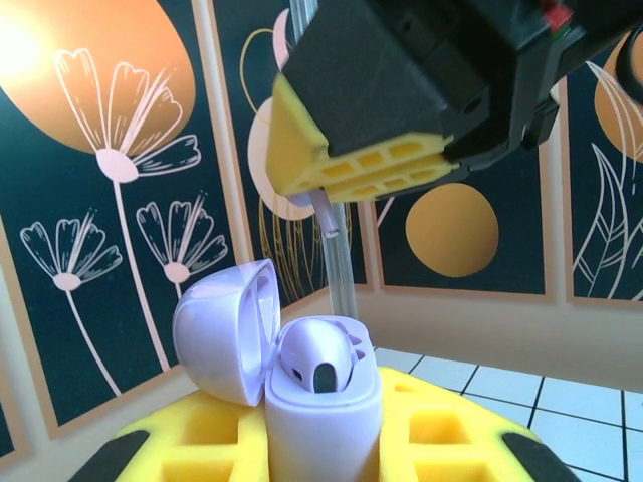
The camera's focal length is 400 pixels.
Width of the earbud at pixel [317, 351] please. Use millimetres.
13 mm

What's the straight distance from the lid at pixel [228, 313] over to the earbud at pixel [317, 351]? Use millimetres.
16 mm

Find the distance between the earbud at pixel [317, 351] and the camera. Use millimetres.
65 mm

